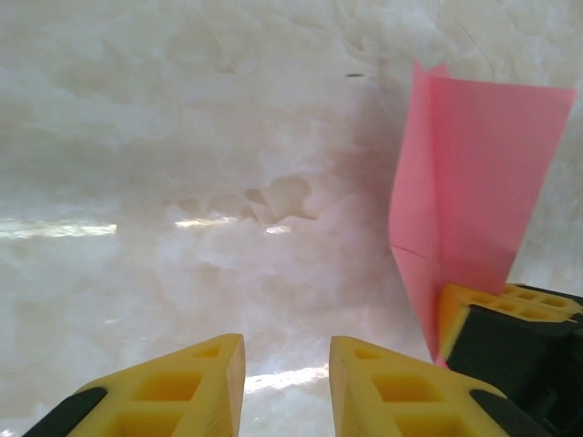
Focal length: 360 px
TCP correction for the paper near 480,140	Right: 9.2 cm, up: 3.2 cm.
end effector to the paper near 480,140 axial	10.2 cm.
